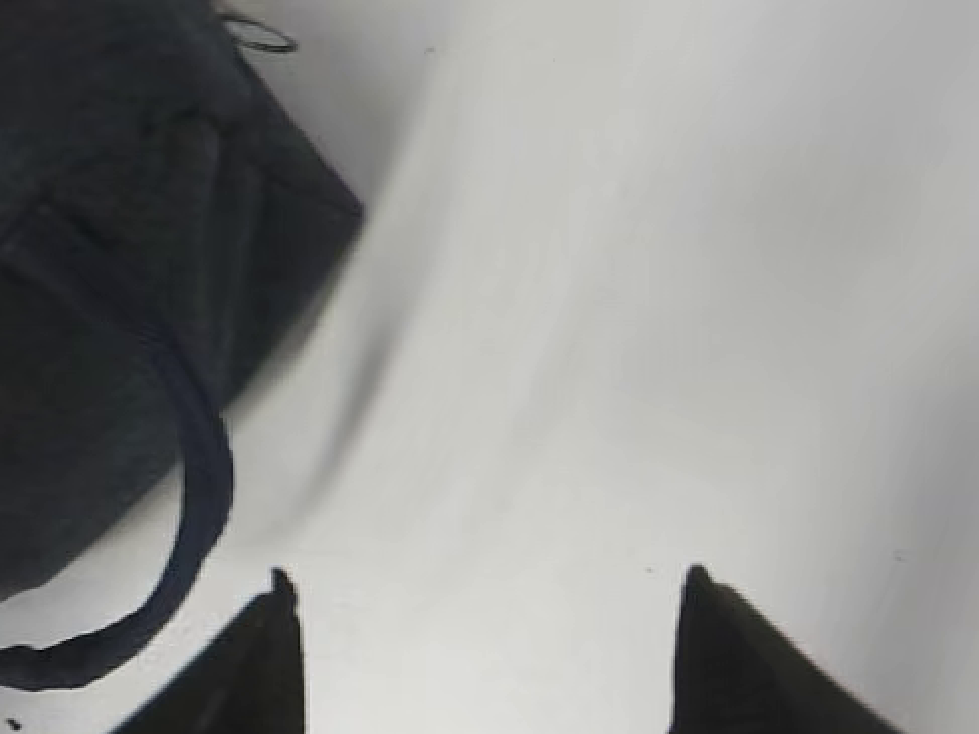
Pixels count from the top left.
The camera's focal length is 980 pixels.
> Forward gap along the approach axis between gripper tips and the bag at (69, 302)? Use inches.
~5.3 inches
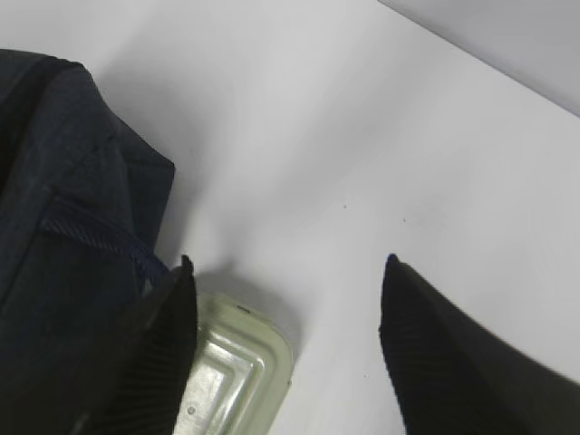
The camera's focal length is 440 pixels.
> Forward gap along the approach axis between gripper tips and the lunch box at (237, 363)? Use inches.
~4.7 inches
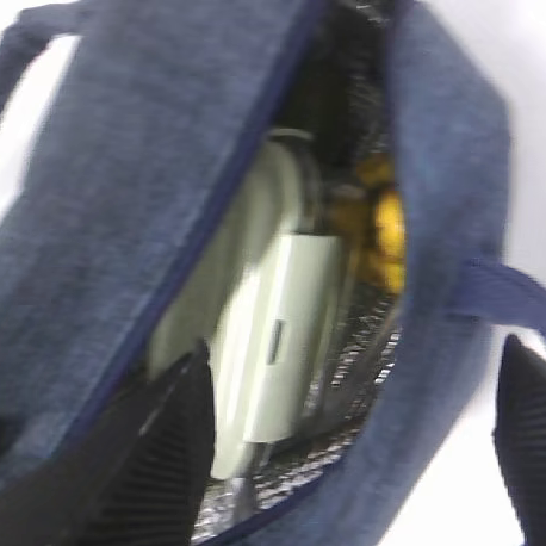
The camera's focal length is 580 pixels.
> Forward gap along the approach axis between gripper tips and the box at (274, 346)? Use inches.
~3.7 inches
